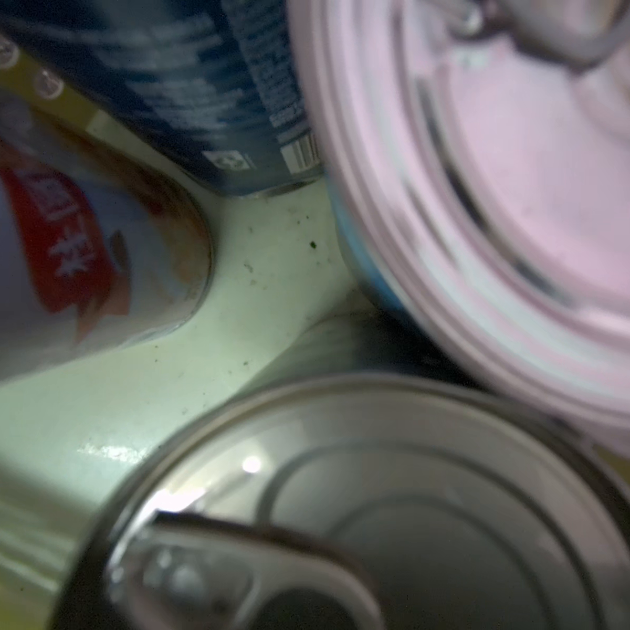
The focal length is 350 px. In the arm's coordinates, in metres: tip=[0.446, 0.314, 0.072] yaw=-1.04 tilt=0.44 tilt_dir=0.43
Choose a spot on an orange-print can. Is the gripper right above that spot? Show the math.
Orange-print can: pixel (34, 252)
Going straight down, the gripper lands at: (353, 439)
Gap right in the image ≈ -0.058 m
Gap up in the image ≈ 0.061 m
Image right, in the arm's axes = (cos(yaw), sin(yaw)) = (cos(-1.04), sin(-1.04)) = (0.506, -0.862)
Image up, in the arm's axes = (-sin(yaw), cos(yaw)) = (0.862, 0.506)
Move = gap right · image right + gap up · image up = -0.058 · (0.506, -0.862) + 0.061 · (0.862, 0.506) = (0.023, 0.081) m
Target = tip + move = (0.446, 0.314) + (0.023, 0.081) = (0.469, 0.395) m
Length of the move = √(0.023² + 0.081²) = 0.084 m
Lined up (within 0.02 m)? 0.084 ≥ 0.02, so no
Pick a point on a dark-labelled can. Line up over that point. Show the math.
Dark-labelled can: pixel (185, 69)
Going straight down, the gripper lands at: (353, 439)
Gap right in the image ≈ -0.032 m
Gap up in the image ≈ 0.090 m
Image right, in the arm's axes = (cos(yaw), sin(yaw)) = (cos(-1.04), sin(-1.04)) = (0.506, -0.862)
Image up, in the arm's axes = (-sin(yaw), cos(yaw)) = (0.862, 0.506)
Move = gap right · image right + gap up · image up = -0.032 · (0.506, -0.862) + 0.090 · (0.862, 0.506) = (0.061, 0.073) m
Target = tip + move = (0.446, 0.314) + (0.061, 0.073) = (0.507, 0.387) m
Length of the move = √(0.061² + 0.073²) = 0.095 m
Lined up already (within 0.02 m)? 0.095 ≥ 0.02, so no
